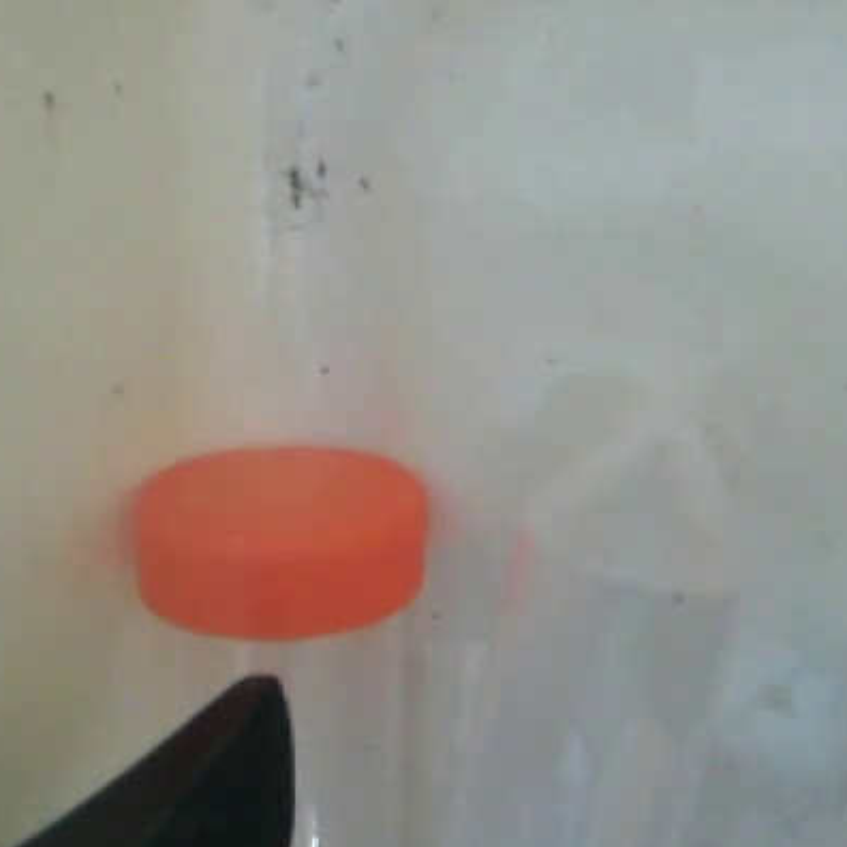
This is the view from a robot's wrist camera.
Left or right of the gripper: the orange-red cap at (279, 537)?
The orange-red cap at (279, 537)? left.

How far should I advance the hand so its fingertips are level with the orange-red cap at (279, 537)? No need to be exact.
That'd be 1cm.

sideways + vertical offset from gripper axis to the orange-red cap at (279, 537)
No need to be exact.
Move 3cm left and 2cm up.

